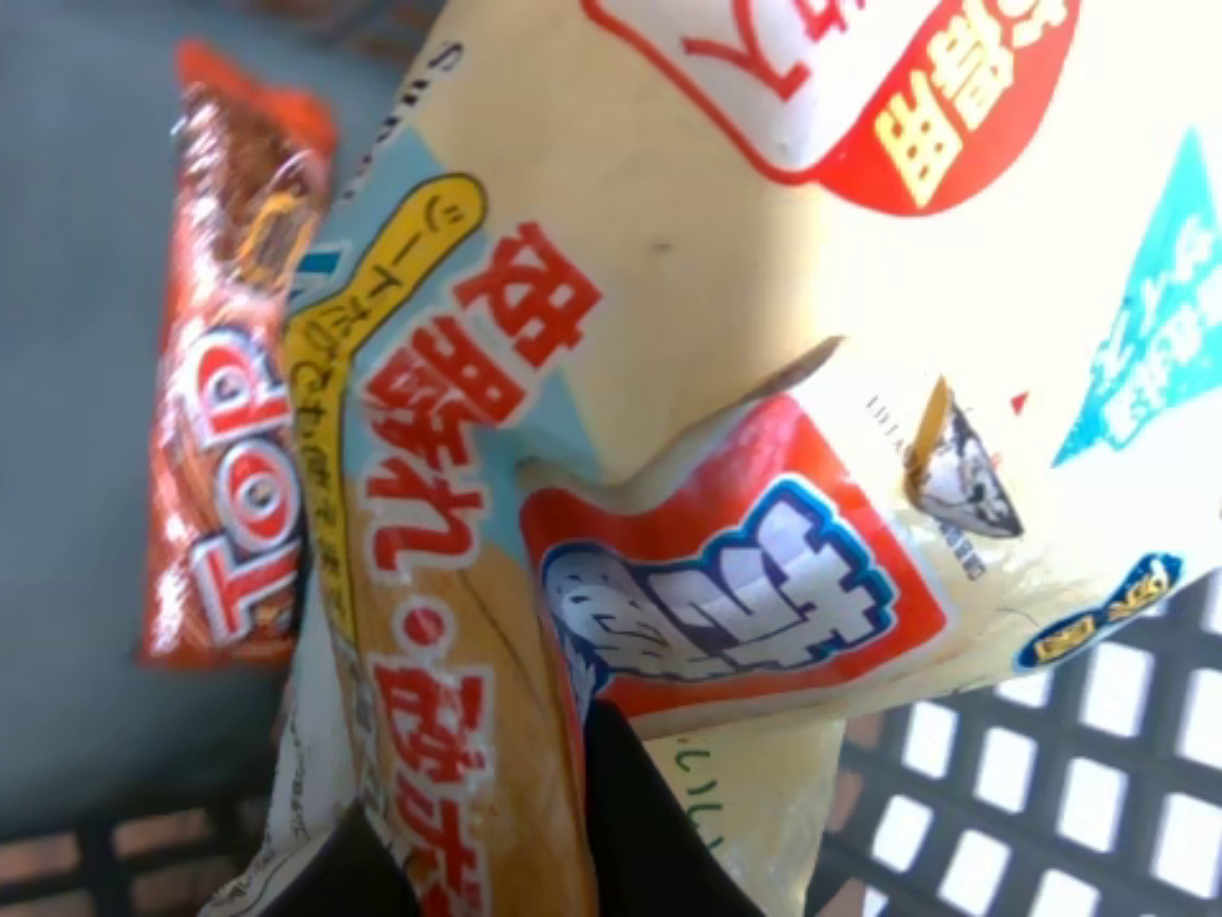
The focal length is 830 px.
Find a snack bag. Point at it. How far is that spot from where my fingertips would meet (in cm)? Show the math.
Where the fingertips would meet: at (491, 752), depth ~ 9.5 cm
Snack bag: at (253, 131), depth ~ 22.9 cm
Forward = object depth - fingertip depth = 22.9 - 9.5 = 13.4 cm
Right of the fingertips ~ -6.8 cm
Down from the fingertips ~ -12.5 cm
Distance = sqrt(forward**2 + right**2 + down**2) = sqrt(13.4**2 + (-6.8)**2 + (-12.5)**2) = 19.5 cm
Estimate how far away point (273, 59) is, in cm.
23.0
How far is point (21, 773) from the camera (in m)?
0.220
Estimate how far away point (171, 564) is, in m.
0.234
